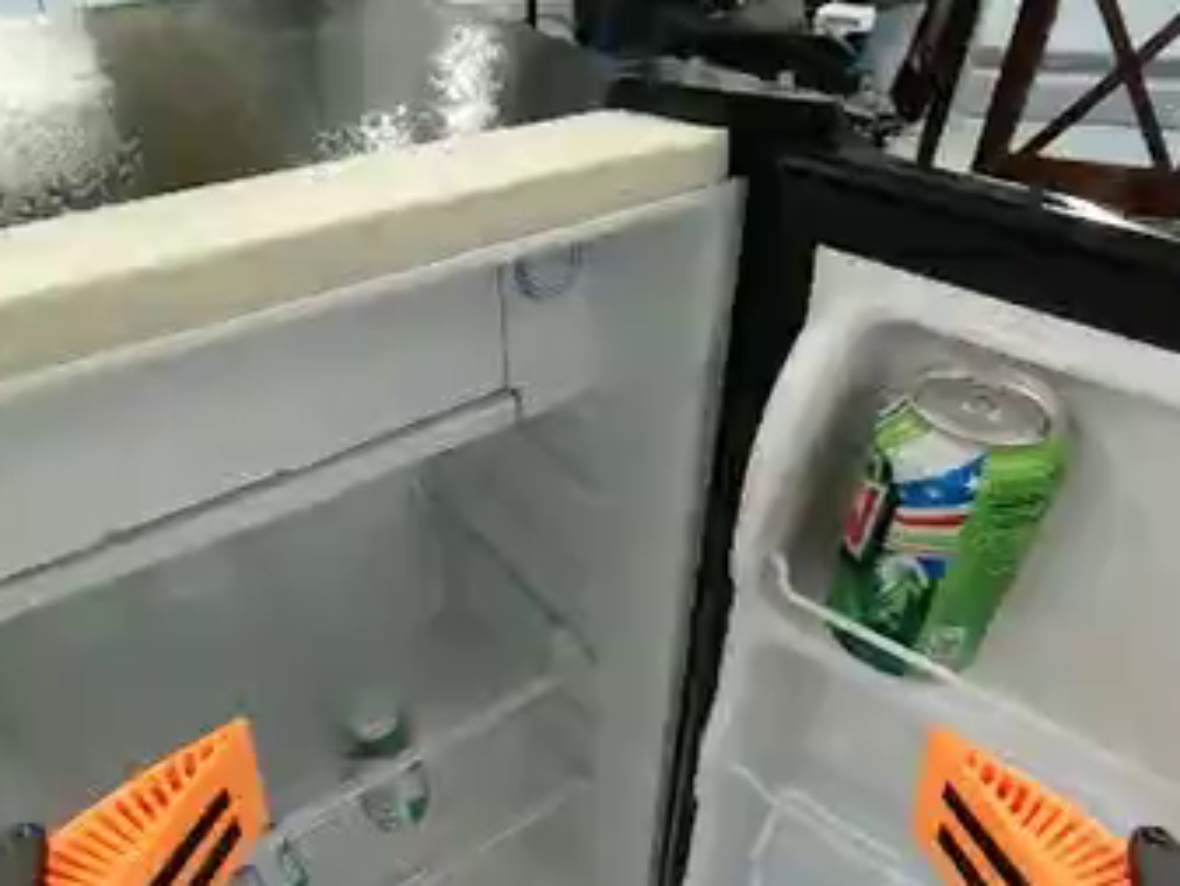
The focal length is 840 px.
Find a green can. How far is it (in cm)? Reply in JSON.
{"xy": [971, 450], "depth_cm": 27.4}
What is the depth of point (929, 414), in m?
0.286
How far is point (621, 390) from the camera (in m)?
0.459
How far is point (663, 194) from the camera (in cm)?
32.3
